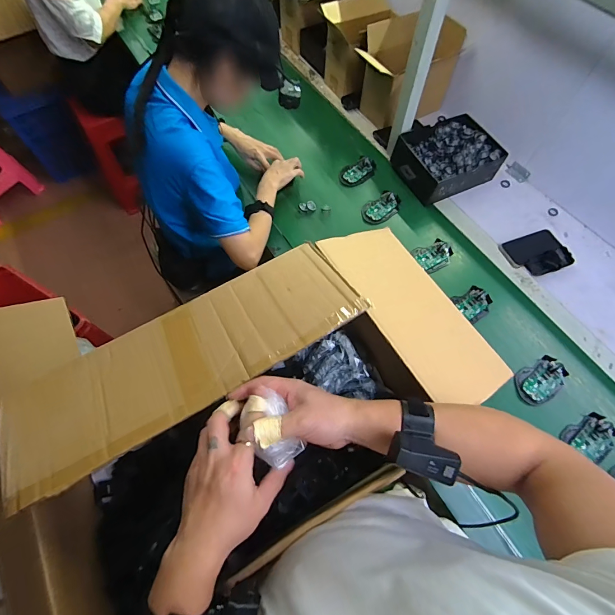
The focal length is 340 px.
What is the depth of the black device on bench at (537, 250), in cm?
85.2
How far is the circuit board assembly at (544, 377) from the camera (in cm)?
71.1
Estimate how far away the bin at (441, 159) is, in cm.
95.7
